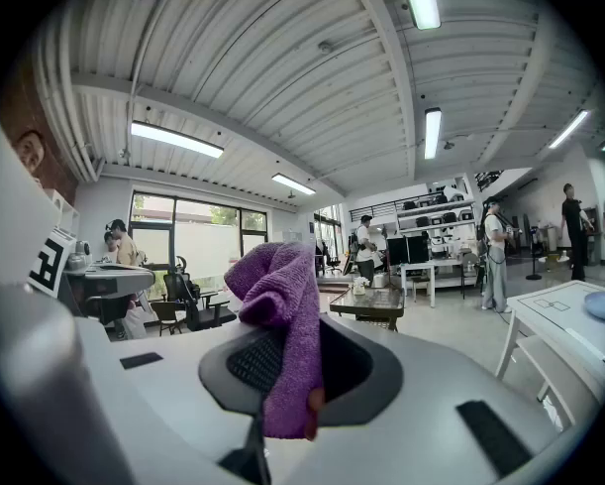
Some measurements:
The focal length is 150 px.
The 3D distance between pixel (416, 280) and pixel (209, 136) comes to 443 centimetres.
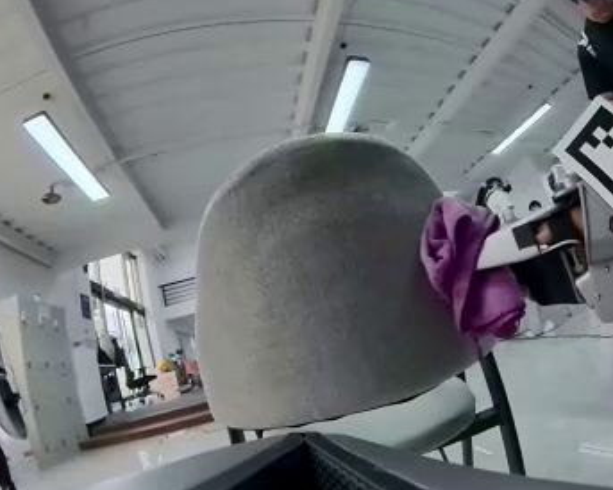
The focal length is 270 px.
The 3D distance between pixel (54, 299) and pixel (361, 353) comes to 499 centimetres.
